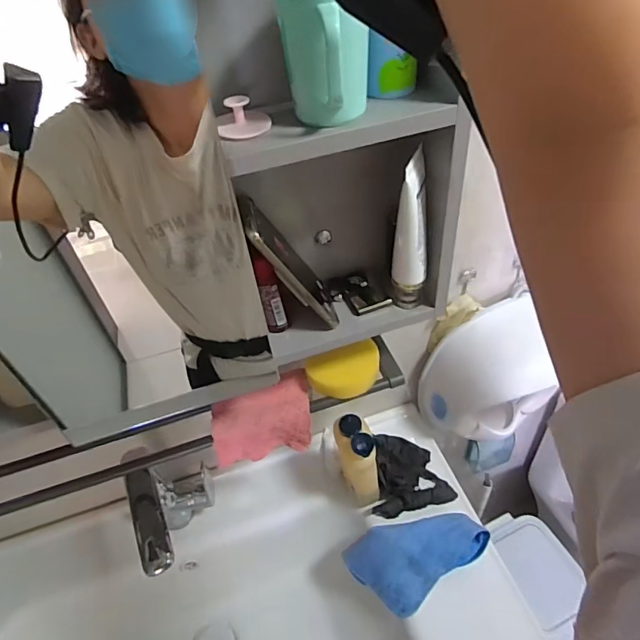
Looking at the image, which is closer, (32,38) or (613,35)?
(613,35)

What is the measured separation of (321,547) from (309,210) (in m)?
0.628

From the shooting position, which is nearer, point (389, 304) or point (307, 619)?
point (389, 304)

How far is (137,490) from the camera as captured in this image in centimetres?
60.5

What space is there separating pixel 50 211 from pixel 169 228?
0.160m

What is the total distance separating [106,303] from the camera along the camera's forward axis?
7.876 feet

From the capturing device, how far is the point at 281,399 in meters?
0.621

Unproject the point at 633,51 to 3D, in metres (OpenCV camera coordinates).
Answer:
(0.093, -0.080, 0.136)

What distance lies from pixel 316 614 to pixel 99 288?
2.024 metres

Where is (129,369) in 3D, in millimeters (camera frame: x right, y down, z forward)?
(-1019, 264, 2454)

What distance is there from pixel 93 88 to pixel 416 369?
69.1 cm

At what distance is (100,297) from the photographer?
2.365 meters

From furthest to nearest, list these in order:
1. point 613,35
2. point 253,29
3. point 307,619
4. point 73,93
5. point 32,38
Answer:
point 307,619 > point 73,93 > point 32,38 > point 253,29 > point 613,35

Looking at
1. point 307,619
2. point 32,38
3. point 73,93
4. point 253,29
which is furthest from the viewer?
point 307,619

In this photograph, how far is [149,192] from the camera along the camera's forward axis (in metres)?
0.681

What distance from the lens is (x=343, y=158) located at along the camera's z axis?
0.498 meters

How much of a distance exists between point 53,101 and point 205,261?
0.304m

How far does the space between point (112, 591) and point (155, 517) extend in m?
0.385

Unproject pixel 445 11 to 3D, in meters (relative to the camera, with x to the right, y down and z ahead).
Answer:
(0.049, -0.121, 0.180)

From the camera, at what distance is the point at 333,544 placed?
32.66 inches

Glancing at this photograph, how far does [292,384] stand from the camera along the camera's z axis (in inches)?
24.68

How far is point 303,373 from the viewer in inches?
24.63

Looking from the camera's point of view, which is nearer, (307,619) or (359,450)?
(359,450)
